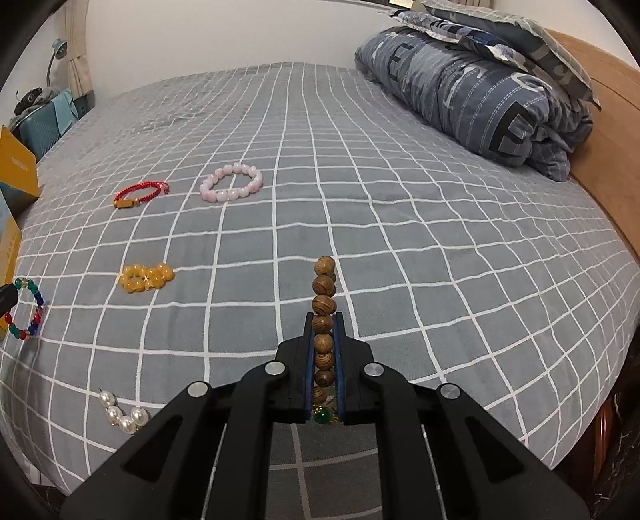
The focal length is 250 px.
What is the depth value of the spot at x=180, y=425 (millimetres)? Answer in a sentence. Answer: The spot at x=180, y=425 has a depth from the camera of 46 millimetres.
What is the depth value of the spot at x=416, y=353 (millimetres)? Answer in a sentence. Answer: The spot at x=416, y=353 has a depth from the camera of 145 millimetres.
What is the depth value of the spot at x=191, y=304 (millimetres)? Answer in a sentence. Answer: The spot at x=191, y=304 has a depth from the camera of 153 millimetres.
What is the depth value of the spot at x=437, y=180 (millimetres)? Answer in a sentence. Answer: The spot at x=437, y=180 has a depth from the camera of 292 millimetres.
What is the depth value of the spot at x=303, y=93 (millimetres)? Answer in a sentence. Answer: The spot at x=303, y=93 has a depth from the camera of 653 millimetres.
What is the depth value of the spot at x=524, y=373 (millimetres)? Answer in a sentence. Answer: The spot at x=524, y=373 has a depth from the camera of 127 millimetres.
